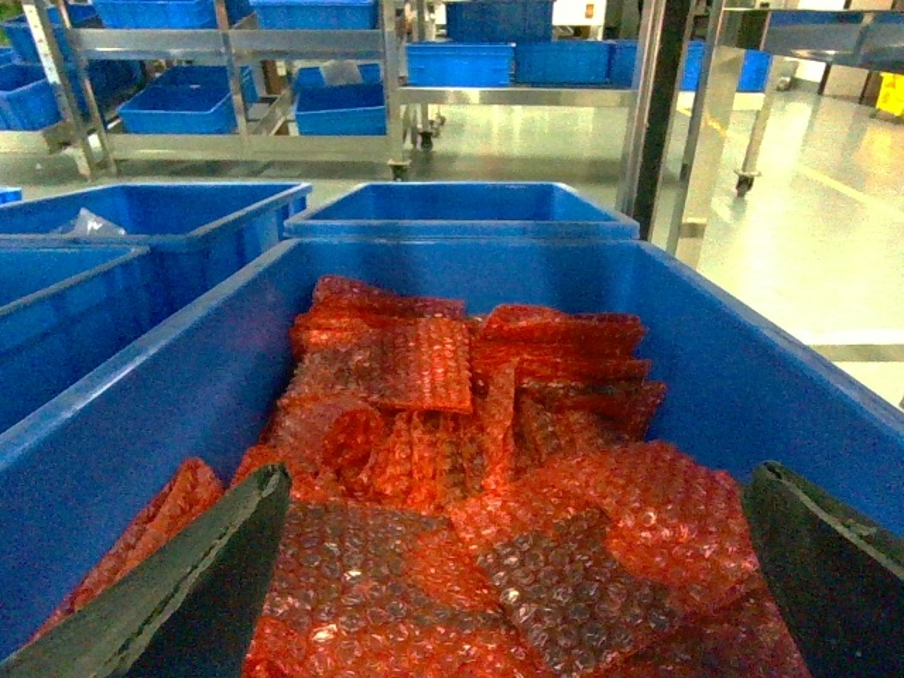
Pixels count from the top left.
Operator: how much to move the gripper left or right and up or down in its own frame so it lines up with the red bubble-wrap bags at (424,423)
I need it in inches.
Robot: left: 1.5 inches and down: 6.3 inches
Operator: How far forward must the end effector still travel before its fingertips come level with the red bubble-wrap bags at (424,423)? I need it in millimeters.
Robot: 225 millimeters
